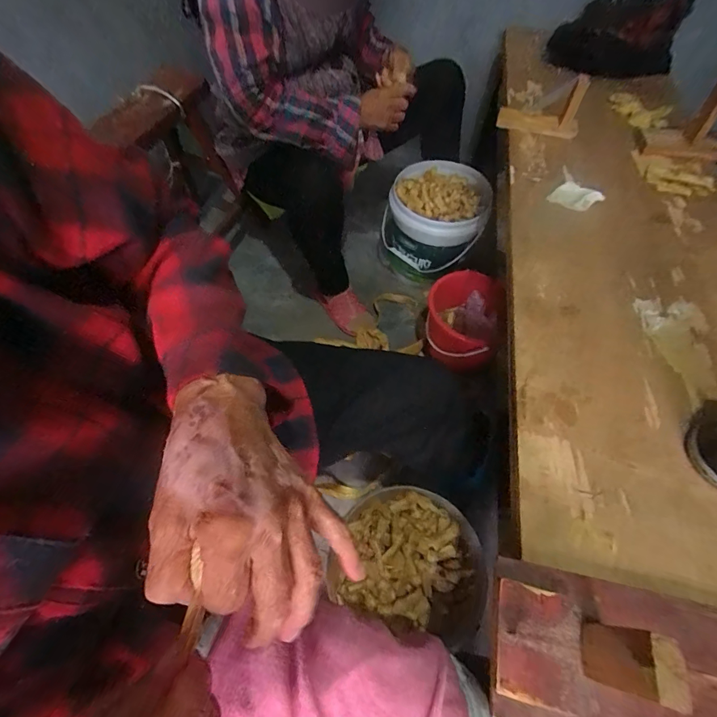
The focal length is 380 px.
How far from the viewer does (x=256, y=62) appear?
2.467 ft

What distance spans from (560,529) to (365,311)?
2.681ft

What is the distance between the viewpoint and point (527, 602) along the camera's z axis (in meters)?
0.334

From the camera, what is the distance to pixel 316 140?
83.9 centimetres

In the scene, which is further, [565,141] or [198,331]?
[565,141]

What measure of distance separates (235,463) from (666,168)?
3.124 feet

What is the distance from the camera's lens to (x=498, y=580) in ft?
1.137

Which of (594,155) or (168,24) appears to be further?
(168,24)

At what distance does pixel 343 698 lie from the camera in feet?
0.964

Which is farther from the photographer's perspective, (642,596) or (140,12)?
(140,12)

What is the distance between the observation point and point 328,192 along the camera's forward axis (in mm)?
906

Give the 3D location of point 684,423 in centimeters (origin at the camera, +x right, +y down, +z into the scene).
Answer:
(38.4, 7.7, 45.2)

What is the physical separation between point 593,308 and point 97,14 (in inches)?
49.53

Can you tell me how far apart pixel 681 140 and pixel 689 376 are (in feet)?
1.953

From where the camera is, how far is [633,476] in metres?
0.422

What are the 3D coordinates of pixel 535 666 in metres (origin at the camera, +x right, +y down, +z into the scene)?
(0.143, 0.249, 0.310)

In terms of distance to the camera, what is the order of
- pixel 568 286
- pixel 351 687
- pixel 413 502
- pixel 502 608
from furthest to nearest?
pixel 413 502 > pixel 568 286 > pixel 502 608 > pixel 351 687

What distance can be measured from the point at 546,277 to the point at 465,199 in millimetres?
571

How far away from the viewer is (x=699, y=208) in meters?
0.680

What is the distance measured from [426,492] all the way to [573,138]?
2.491 feet

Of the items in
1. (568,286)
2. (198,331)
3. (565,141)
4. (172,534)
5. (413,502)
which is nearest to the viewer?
(172,534)

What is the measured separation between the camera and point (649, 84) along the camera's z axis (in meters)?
0.943

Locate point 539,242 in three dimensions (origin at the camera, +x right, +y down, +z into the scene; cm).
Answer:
(30.0, -19.2, 63.5)
